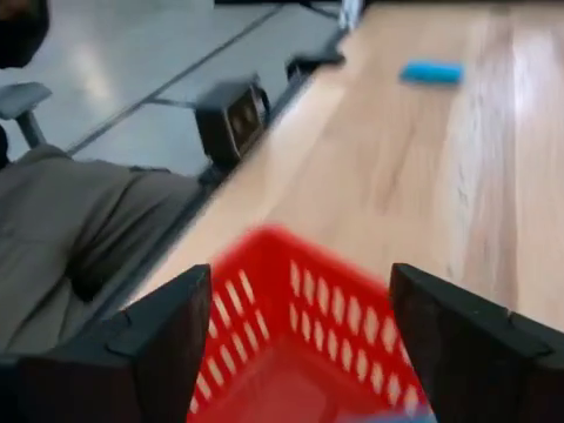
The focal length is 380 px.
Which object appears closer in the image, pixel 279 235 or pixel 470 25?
pixel 279 235

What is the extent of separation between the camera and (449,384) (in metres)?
0.08

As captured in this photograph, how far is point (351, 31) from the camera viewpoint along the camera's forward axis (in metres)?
0.49

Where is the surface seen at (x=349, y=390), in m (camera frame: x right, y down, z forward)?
(0.028, 0.074, 0.157)

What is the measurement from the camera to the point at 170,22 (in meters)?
3.47

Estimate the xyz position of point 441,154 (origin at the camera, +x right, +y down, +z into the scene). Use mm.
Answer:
(113, -41, 277)

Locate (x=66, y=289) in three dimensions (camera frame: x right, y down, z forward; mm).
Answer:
(-293, 106, 498)

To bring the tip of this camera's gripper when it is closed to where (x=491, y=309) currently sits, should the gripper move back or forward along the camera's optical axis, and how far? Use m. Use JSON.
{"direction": "back", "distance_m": 0.032}

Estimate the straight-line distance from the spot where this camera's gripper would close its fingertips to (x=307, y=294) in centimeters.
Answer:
4.6

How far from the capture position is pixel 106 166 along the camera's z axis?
0.66m

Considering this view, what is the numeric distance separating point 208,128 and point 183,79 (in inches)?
94.81

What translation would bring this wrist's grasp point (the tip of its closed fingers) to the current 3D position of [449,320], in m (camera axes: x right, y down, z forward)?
(0.029, 0.003, -0.030)

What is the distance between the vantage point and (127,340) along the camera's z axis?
62mm

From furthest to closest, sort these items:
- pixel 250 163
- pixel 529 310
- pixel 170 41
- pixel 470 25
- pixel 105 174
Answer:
pixel 170 41 → pixel 105 174 → pixel 470 25 → pixel 250 163 → pixel 529 310

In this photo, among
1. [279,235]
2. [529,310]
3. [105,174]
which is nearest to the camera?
[279,235]

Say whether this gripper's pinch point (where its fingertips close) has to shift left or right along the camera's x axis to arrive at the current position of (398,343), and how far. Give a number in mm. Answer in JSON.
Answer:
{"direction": "right", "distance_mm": 37}

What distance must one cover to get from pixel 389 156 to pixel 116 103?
2393mm

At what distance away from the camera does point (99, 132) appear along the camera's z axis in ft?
6.72

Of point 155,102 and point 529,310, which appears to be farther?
point 155,102

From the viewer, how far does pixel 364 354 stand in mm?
151

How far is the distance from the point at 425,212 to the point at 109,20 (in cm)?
441.4

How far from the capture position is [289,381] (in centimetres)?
16.2

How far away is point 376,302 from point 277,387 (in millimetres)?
60

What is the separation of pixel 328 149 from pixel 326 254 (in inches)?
6.56

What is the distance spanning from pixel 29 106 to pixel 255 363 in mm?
712

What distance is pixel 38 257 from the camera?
1.667ft

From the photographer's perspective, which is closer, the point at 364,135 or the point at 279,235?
the point at 279,235
